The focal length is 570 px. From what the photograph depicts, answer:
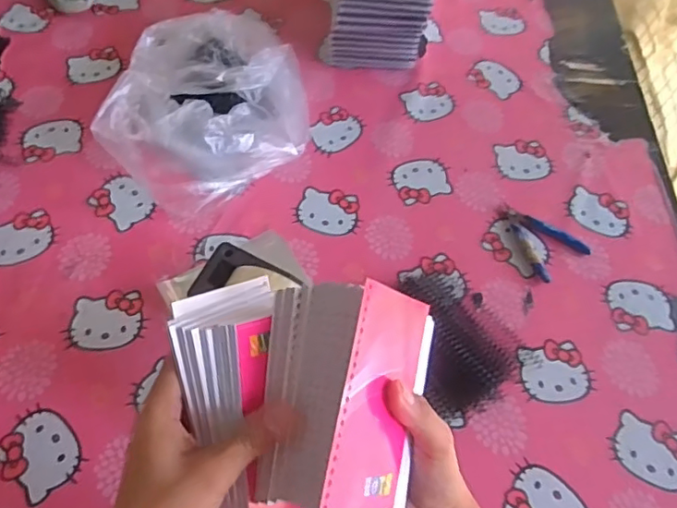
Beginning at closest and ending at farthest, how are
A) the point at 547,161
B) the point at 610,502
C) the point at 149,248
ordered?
the point at 610,502
the point at 149,248
the point at 547,161

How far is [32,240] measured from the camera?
70.4 cm

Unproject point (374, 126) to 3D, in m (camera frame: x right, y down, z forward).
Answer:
(0.053, -0.191, 0.860)

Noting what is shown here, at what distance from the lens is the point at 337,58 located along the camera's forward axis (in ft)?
3.00

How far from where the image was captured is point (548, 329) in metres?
0.71

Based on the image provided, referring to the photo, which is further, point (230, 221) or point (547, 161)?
point (547, 161)

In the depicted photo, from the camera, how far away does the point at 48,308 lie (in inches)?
25.78

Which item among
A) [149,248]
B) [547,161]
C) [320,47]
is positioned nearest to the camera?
[149,248]

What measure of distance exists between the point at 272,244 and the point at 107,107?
0.904 feet

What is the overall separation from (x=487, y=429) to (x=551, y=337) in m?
0.15

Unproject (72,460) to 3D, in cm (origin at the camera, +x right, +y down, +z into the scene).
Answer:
(-26.9, 20.8, 57.2)

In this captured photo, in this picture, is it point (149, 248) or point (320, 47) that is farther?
point (320, 47)

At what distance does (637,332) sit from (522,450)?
22.5 centimetres

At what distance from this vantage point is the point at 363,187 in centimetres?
79.6

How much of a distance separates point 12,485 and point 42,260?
0.26 metres

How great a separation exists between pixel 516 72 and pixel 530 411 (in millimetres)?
574

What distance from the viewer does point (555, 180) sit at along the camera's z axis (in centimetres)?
83.7

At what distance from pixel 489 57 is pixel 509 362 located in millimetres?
562

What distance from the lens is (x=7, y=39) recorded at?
2.951 ft

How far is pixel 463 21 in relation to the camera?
102.5 cm

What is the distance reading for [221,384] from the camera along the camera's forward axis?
1.139 ft

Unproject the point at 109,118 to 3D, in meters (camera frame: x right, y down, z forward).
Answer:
(-0.293, -0.173, 0.720)

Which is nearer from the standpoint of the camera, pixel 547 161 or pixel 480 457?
pixel 480 457
